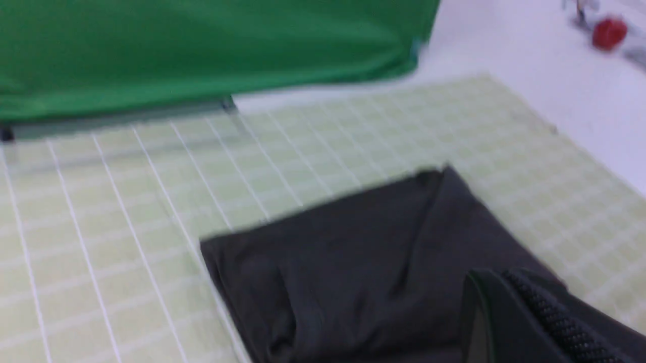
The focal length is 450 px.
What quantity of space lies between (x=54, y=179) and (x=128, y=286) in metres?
0.164

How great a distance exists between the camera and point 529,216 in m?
0.660

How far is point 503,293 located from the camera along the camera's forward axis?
101 millimetres

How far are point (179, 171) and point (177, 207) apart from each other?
6.0cm

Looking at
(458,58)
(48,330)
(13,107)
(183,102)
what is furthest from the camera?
(458,58)

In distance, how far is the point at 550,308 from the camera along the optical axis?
3.78 inches

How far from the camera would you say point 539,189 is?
0.715 meters

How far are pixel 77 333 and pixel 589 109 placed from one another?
104.5 centimetres

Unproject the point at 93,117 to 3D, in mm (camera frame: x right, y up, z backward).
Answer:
(-295, 89, -583)

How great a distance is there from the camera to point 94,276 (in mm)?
426

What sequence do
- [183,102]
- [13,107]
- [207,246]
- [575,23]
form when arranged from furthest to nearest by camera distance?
[575,23]
[183,102]
[13,107]
[207,246]

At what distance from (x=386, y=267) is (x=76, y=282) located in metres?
0.295

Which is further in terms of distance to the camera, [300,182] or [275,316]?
[300,182]

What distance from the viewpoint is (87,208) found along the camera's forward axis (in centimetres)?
47.9

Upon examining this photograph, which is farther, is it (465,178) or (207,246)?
(465,178)

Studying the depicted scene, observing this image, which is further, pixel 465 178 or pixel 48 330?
pixel 465 178

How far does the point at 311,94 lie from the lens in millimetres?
752

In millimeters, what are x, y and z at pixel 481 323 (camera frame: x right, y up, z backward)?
(34, -30, -101)

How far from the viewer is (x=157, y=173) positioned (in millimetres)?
538

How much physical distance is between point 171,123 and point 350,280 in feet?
1.079

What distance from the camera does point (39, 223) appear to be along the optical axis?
17.78 inches

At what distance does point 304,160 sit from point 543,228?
351 millimetres

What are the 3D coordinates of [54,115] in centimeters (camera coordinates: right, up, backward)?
(-33.0, 8.8, -55.8)
